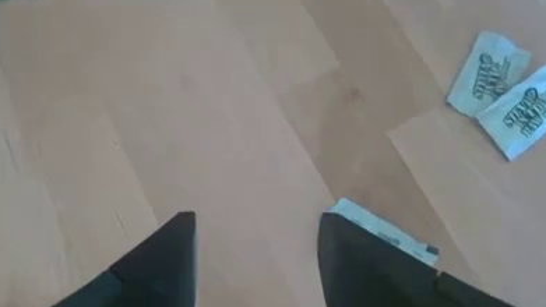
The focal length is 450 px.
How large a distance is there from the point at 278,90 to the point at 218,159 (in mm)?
57

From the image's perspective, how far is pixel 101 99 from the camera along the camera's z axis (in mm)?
259

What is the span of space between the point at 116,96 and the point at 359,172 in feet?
0.484

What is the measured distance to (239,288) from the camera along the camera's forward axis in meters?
0.236

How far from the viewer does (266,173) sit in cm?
26.0

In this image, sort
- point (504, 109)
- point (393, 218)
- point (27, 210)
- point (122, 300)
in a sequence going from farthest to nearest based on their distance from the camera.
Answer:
point (504, 109) → point (393, 218) → point (27, 210) → point (122, 300)

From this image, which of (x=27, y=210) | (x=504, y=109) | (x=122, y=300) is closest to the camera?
(x=122, y=300)

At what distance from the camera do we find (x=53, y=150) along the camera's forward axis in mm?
244

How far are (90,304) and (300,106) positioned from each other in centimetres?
22.6

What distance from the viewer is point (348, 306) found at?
89mm

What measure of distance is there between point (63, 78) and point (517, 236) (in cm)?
27.3

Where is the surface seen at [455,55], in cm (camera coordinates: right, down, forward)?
(11.2, -6.1, 30.5)

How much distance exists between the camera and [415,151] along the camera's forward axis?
0.279 metres

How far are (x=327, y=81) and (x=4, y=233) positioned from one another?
20.4 centimetres

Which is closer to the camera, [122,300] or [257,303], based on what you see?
[122,300]

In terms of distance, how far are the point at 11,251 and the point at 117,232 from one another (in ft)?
0.186

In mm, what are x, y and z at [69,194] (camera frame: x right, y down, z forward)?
(-112, 23, 238)

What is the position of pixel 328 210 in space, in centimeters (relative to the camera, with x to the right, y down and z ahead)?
(3.0, 3.1, 25.8)

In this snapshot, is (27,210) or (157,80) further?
(157,80)

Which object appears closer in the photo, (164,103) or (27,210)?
(27,210)

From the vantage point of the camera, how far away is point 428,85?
0.967 ft

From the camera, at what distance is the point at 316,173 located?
0.265m

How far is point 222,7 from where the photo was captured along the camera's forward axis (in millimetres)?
291
